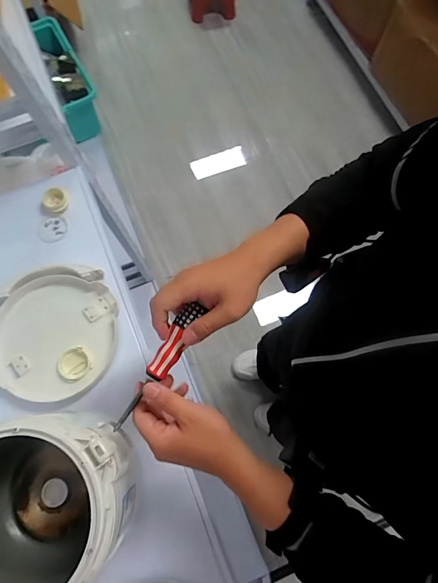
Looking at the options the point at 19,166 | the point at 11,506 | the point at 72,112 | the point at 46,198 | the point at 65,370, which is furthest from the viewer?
the point at 72,112

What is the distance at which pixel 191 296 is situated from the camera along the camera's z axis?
0.39 metres

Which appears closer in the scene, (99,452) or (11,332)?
(99,452)

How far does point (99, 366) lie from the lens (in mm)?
609

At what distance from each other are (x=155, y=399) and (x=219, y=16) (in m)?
2.44

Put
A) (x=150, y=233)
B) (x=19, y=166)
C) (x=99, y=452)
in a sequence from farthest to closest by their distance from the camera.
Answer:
1. (x=150, y=233)
2. (x=19, y=166)
3. (x=99, y=452)

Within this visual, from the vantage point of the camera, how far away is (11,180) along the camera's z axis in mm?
1388

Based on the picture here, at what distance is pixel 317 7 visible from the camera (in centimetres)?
207.9

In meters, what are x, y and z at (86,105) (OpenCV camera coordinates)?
(-0.561, -0.788, 1.551)

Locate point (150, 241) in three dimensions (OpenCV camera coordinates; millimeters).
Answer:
(-365, -270, 1962)

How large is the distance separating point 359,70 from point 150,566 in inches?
88.33

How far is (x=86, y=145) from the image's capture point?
1686 millimetres

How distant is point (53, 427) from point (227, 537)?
1159 mm

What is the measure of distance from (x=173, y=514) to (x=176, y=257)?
5.219 ft

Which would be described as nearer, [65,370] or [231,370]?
[65,370]

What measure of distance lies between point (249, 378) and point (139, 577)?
103.3 cm

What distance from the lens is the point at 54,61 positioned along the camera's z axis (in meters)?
1.58

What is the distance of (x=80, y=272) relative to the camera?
2.071ft

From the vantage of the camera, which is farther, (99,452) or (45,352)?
(45,352)

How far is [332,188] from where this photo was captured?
47.4 cm

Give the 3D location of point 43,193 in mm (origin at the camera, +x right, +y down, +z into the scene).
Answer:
(-326, -183, 684)

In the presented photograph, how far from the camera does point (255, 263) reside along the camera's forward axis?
419 mm

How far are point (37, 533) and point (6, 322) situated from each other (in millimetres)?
324
